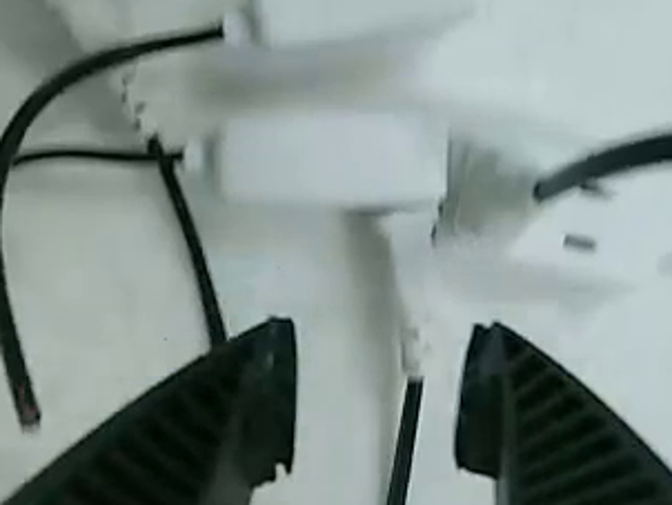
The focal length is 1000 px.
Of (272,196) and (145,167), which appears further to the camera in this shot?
(145,167)

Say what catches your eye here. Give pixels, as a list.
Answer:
- thin black cord (403, 470)

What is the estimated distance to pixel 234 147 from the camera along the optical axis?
8.31 inches

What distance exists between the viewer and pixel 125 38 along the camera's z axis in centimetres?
22.3

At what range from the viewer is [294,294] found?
0.237 m

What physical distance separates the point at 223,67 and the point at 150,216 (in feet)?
0.129

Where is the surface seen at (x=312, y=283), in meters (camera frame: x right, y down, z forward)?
(-0.006, 0.007, 0.237)

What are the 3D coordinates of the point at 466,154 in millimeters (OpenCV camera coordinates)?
(29, -22, 221)

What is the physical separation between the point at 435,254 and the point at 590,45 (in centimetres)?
6.3

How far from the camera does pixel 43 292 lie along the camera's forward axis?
0.779 feet

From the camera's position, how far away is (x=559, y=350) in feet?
0.774

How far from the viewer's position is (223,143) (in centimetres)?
21.2

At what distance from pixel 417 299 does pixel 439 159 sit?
0.128 feet

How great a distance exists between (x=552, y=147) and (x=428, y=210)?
0.120ft

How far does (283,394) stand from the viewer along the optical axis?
4.94 inches

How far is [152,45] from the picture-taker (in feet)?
0.747
